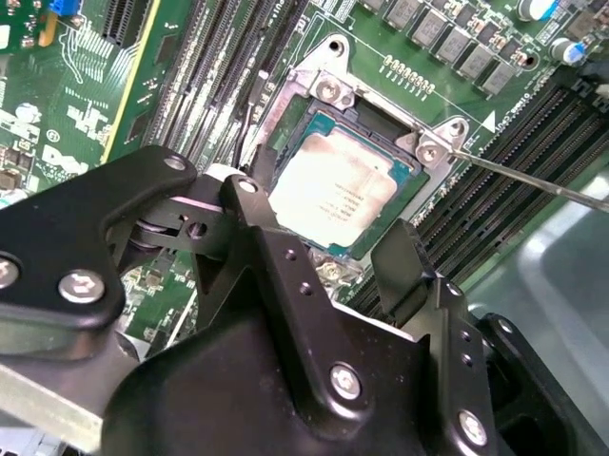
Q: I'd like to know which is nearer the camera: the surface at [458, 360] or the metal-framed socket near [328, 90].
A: surface at [458, 360]
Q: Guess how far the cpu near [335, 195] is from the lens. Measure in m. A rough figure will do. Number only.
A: 0.16
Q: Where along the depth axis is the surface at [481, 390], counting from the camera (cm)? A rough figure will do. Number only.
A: 8
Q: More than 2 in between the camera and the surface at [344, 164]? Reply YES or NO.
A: YES
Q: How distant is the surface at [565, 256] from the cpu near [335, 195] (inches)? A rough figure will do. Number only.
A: 4
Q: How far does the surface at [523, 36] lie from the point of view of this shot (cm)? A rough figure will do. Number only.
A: 13
